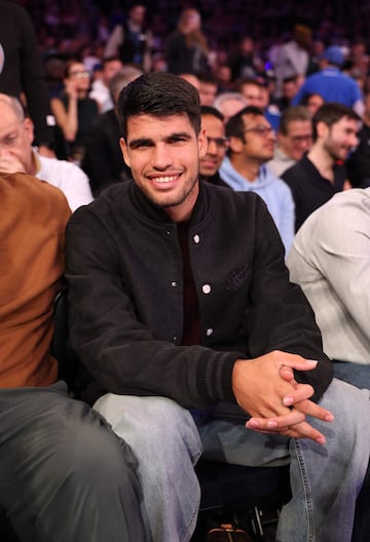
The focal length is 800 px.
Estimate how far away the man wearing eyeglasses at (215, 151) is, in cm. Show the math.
Endpoints: (212, 106), (214, 184)
Physical size ≈ 38.1 cm
Size in pixels = sqrt((214 - 212)^2 + (184 - 106)^2) = 78 px
Distance = focal length * physical size / size in pixels = 800 * 38.1 / 78 = 390.8 cm
